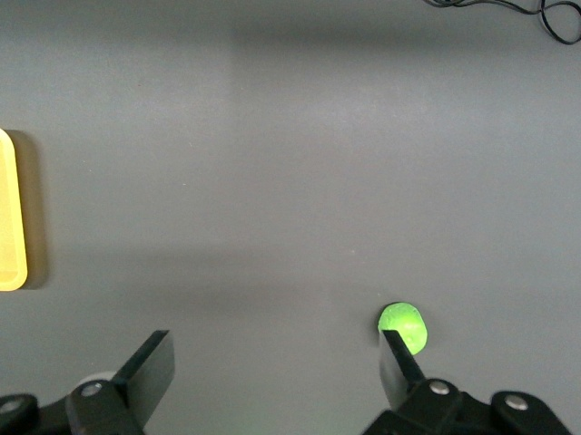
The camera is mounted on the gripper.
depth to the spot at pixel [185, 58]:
0.521 m
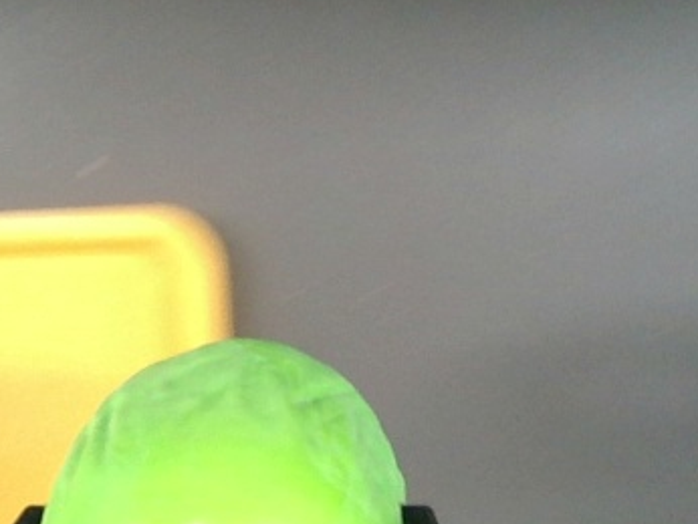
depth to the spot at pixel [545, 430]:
0.462 m
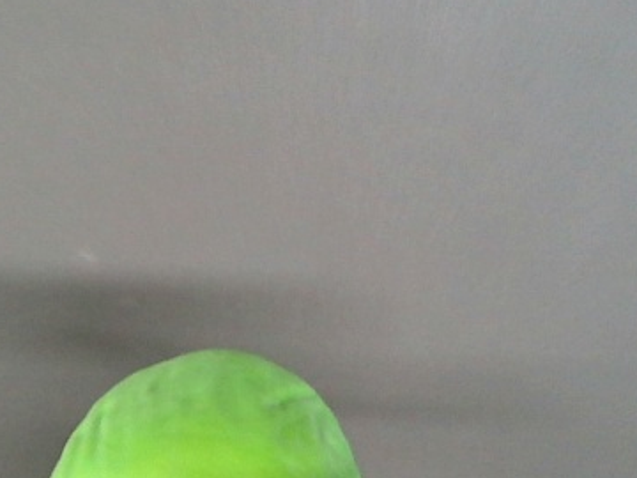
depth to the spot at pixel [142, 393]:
0.141 m
